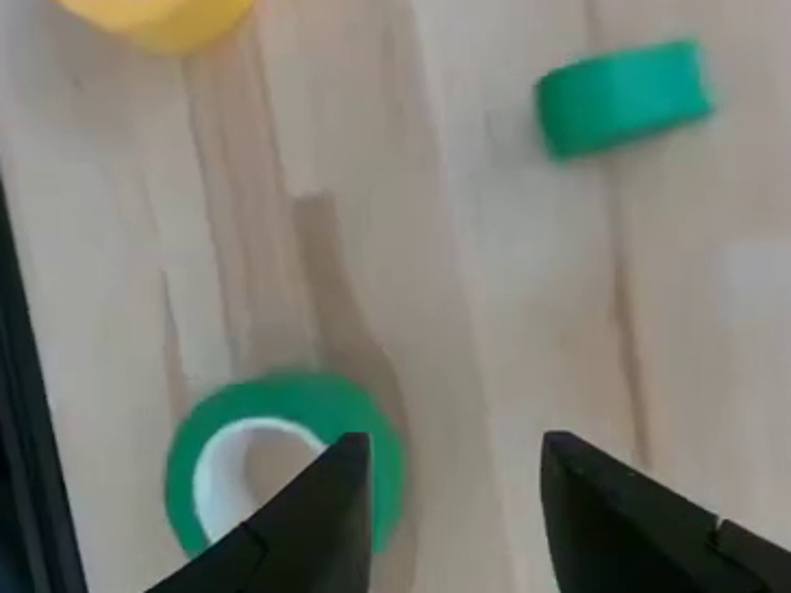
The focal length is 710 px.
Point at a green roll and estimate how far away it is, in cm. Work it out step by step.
Pixel: (629, 94)
Opposite edges: (610, 55), (636, 138)
Size in pixels = sqrt((636 - 610)**2 + (138 - 55)**2) = 87 px
Real size ~ 1.9 cm
Depth = focal length * real size / size in pixels = 710 * 1.9 / 87 = 15.5 cm
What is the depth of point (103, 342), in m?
0.218
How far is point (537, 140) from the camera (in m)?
0.178
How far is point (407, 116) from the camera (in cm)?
18.6
